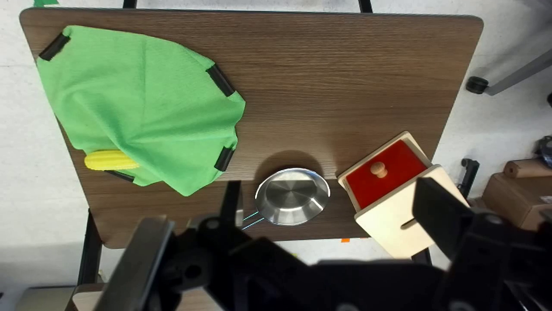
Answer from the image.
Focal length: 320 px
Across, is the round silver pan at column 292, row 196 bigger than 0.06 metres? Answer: yes
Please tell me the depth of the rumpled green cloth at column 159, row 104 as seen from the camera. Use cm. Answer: Somewhere near 46.1 centimetres.
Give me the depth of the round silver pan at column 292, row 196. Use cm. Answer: The round silver pan at column 292, row 196 sits about 59.7 centimetres away.
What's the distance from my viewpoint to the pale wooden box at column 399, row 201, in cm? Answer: The pale wooden box at column 399, row 201 sits about 45.9 centimetres away.
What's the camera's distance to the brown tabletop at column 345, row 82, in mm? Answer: Estimated at 469 millimetres.
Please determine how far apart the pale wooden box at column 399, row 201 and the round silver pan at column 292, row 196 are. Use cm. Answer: Close to 20.3 centimetres.
